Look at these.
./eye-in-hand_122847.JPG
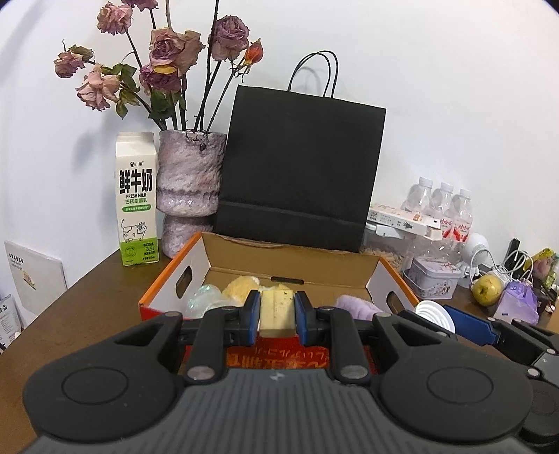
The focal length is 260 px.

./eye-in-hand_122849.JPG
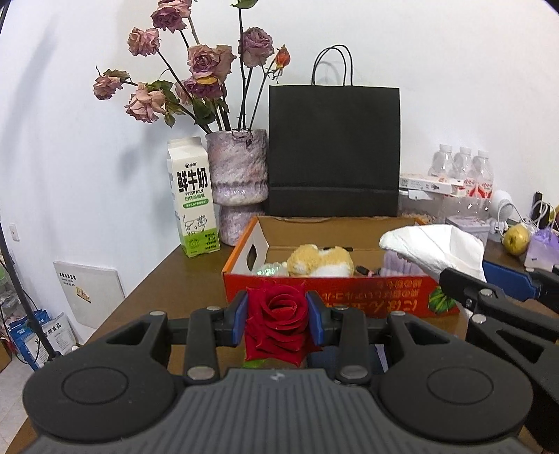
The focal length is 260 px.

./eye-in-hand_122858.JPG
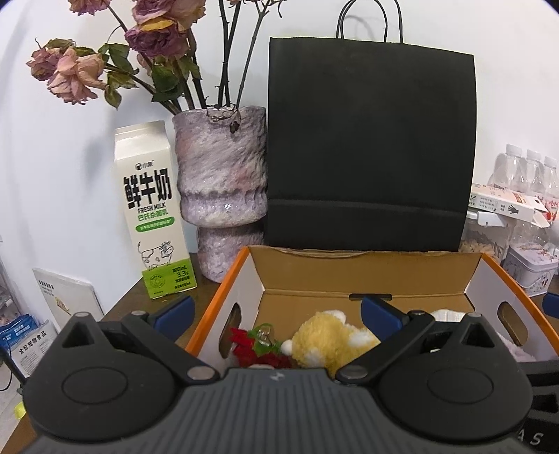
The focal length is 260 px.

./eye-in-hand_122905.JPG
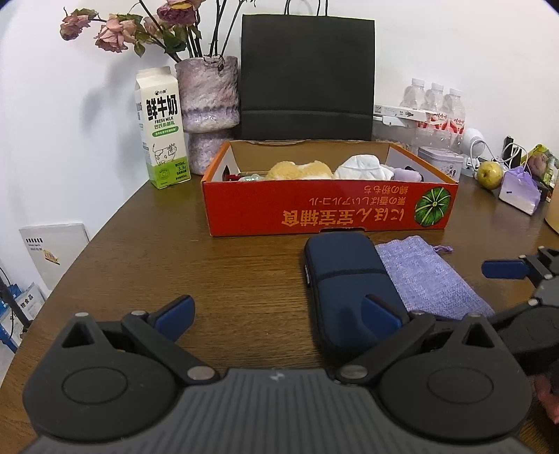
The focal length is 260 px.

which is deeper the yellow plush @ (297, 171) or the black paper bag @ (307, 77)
the black paper bag
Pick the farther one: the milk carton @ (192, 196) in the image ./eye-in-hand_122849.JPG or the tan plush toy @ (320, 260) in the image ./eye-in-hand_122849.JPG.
the milk carton
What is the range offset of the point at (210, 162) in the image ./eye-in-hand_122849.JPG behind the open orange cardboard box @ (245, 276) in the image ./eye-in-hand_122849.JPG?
roughly 20.3 centimetres
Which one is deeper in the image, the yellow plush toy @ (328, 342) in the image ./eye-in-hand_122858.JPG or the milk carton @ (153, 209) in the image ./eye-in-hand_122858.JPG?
the milk carton
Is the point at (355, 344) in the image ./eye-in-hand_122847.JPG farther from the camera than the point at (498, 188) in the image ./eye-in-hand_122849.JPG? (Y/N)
N
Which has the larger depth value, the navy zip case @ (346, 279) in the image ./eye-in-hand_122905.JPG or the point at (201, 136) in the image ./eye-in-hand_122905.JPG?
the point at (201, 136) in the image ./eye-in-hand_122905.JPG
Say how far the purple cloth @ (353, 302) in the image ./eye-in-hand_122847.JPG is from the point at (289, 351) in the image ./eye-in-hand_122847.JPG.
roughly 11.2 centimetres
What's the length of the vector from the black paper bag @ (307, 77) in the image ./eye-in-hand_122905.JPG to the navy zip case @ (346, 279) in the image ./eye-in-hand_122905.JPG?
roughly 39.4 centimetres
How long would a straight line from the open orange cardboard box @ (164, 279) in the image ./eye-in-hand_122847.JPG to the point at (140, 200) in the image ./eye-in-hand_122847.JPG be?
roughly 18.9 centimetres
